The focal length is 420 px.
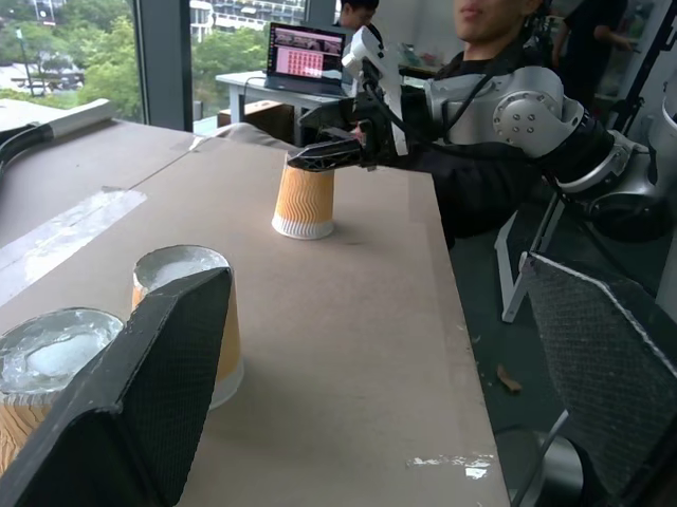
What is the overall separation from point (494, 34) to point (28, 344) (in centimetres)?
101.9

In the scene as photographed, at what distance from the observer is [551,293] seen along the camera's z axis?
87 millimetres

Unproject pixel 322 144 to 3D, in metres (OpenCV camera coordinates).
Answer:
(-0.017, -0.106, 0.400)

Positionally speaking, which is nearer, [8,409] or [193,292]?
[193,292]

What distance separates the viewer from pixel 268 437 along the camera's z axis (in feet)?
0.784

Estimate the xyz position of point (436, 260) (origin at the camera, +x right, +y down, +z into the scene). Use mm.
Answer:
(103, 6, 449)

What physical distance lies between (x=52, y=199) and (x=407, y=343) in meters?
0.396

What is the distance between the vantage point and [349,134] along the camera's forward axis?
39.8cm

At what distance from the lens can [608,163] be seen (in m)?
0.356

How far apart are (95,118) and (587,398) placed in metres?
0.762

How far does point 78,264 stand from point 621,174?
0.472 meters

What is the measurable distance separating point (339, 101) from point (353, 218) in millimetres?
156

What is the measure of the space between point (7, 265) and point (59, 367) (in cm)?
23.7

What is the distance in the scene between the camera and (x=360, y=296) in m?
0.377

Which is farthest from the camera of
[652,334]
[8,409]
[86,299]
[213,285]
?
[86,299]

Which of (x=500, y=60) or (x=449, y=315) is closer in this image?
(x=449, y=315)

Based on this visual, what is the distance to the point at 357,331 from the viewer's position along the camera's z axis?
1.095 feet

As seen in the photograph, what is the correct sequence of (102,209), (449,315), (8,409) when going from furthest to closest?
(102,209) > (449,315) > (8,409)

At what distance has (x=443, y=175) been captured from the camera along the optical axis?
856 mm

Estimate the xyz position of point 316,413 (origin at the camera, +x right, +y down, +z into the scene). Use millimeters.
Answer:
(-14, 99, 259)

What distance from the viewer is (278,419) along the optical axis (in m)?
0.251

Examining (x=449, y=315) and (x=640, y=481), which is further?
(x=449, y=315)

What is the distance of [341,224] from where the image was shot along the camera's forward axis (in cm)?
49.4
